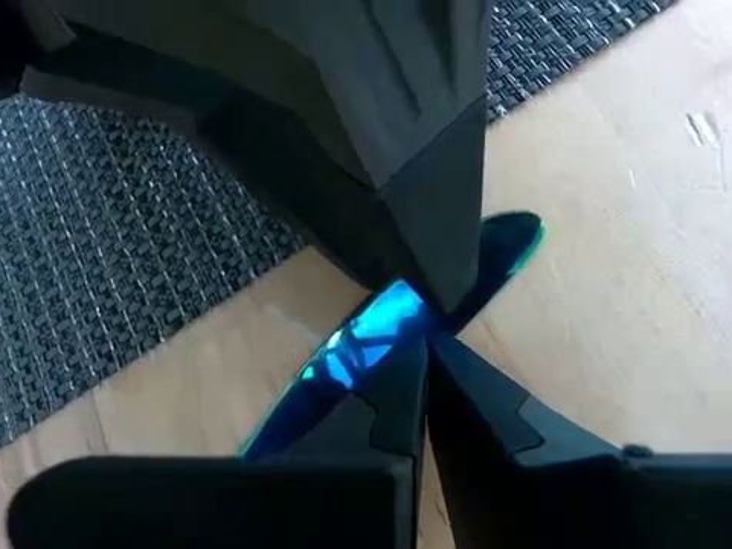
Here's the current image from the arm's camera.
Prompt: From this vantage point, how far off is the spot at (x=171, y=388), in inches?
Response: Roughly 5.3 inches

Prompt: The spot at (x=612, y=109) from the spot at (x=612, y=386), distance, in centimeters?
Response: Roughly 6.6 centimeters

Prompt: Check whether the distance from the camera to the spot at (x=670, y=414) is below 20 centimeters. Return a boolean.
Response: True

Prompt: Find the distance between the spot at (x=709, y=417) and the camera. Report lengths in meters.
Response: Roughly 0.101 meters

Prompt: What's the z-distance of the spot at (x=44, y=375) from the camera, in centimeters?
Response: Roughly 14.6 centimeters

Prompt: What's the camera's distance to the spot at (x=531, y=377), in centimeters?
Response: Roughly 10.8 centimeters

